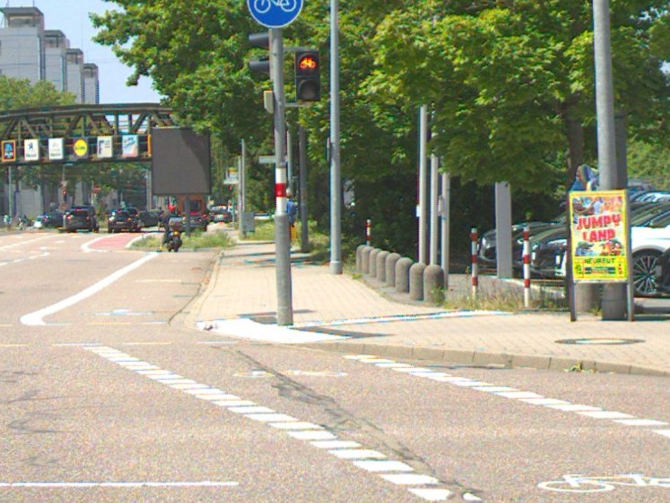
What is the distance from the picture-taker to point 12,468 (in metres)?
15.9

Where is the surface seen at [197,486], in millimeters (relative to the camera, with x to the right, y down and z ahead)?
(-661, 1120, 14924)

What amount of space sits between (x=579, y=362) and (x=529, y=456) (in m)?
8.61

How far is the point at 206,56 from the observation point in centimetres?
6688

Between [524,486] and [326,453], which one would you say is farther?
[326,453]

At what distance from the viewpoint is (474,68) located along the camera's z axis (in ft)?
112

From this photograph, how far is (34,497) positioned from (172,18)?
63.5m

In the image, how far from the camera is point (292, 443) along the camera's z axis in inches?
684

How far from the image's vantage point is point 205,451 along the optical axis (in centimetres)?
1686

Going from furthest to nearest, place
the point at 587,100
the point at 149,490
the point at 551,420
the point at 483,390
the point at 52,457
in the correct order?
the point at 587,100 → the point at 483,390 → the point at 551,420 → the point at 52,457 → the point at 149,490

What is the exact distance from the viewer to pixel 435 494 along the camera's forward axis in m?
14.5

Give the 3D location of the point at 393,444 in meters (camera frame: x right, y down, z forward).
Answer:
(0.32, 1.06, 17.23)

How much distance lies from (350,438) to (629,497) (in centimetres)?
348

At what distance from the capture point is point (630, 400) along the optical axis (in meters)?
21.0

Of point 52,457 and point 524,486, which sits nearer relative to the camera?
point 524,486

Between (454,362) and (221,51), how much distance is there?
137ft

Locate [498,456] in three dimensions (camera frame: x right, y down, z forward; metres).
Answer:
(0.86, 1.07, 16.33)

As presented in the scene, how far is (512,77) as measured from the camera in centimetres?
3227

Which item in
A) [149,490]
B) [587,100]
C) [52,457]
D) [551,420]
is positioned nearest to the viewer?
[149,490]

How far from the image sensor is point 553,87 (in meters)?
32.5

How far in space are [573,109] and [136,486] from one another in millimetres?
20693

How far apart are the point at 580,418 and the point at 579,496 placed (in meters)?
4.65
